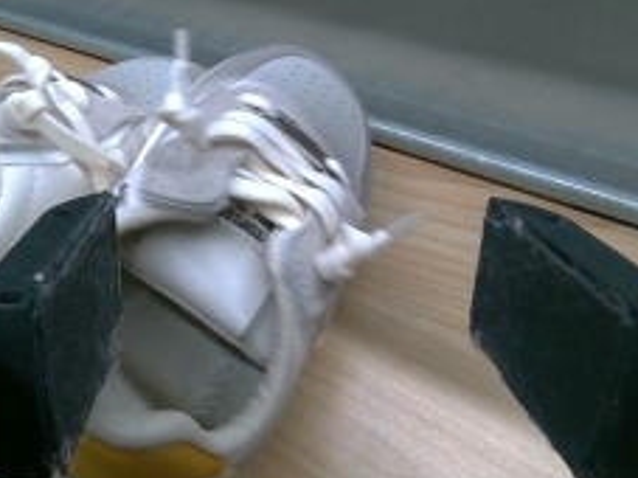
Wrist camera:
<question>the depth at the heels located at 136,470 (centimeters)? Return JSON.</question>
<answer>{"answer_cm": 12.4}</answer>
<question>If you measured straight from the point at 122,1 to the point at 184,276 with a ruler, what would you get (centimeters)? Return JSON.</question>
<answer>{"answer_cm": 26.1}</answer>
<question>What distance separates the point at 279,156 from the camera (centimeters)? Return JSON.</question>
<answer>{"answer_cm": 15.1}</answer>
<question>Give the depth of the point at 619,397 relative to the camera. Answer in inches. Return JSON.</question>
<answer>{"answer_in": 3.0}</answer>
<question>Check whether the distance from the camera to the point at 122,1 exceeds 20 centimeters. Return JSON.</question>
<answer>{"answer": true}</answer>
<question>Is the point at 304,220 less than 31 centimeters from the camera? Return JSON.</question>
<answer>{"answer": true}</answer>
